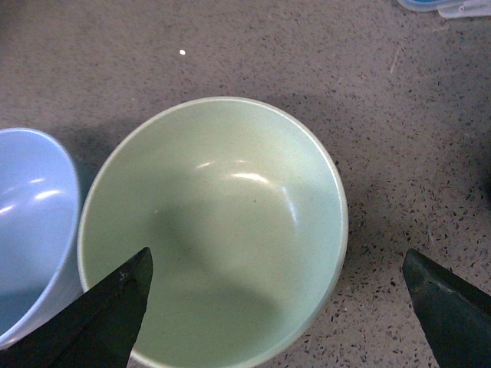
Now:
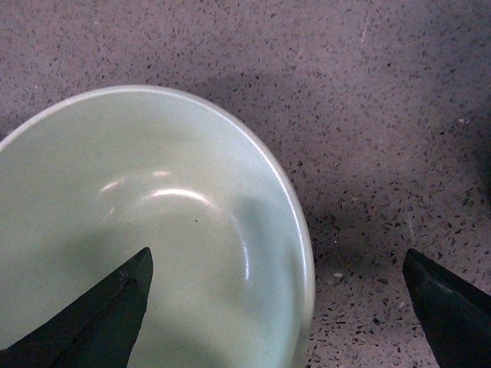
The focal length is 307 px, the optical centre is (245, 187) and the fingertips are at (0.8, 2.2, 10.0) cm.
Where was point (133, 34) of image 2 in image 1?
[209, 62]
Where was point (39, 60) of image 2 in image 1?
[137, 79]
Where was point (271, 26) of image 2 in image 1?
[318, 59]
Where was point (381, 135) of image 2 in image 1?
[402, 143]
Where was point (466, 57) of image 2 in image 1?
[472, 87]
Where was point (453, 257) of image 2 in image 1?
[457, 238]
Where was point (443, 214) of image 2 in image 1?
[449, 205]
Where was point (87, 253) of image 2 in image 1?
[171, 221]
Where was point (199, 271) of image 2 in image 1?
[255, 238]
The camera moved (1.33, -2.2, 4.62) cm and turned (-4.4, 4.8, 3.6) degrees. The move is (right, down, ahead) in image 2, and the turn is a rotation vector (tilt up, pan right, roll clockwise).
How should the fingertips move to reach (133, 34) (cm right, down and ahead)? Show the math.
Same point in image 1: (209, 62)
Lens distortion: small
Corrected for the turn = (209, 62) rotated by (4.4, -4.8, -3.6) degrees = (172, 35)
Disparity in x = 172 - 133 = 39 px
Pixels from centre = 172 - 245 = -73 px
Depth = (focal length × move right - pixels from centre × move ahead) / disparity = (307 × 1.33 - (-73) × 4.62) / 39 = (408.31 - (-337.26)) / 39 = 745.57 / 39 = 19.1 cm
Right of the camera ≈ -7.1 cm
Down from the camera ≈ -9.6 cm
Offset = (right, down, depth) - fingertips = (-7.1, -9.6, 19.1) - (0.8, 2.2, 10.0) = (-7.9, -11.8, 9.1) cm
Between the fingers? no
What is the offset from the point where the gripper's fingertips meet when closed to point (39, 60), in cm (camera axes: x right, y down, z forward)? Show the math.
Same point in image 1: (137, 79)
Lens distortion: small
Corrected for the turn = (137, 79) rotated by (4.4, -4.8, -3.6) degrees = (95, 56)
Disparity in x = 95 - 39 = 56 px
Pixels from centre = 95 - 245 = -150 px
Depth = (focal length × move right - pixels from centre × move ahead) / disparity = (307 × 1.33 - (-150) × 4.62) / 56 = (408.31 - (-693)) / 56 = 1101.31 / 56 = 19.7 cm
Right of the camera ≈ -13.5 cm
Down from the camera ≈ -8.3 cm
Offset = (right, down, depth) - fingertips = (-13.5, -8.3, 19.7) - (0.8, 2.2, 10.0) = (-14.3, -10.5, 9.7) cm
Between the fingers? no
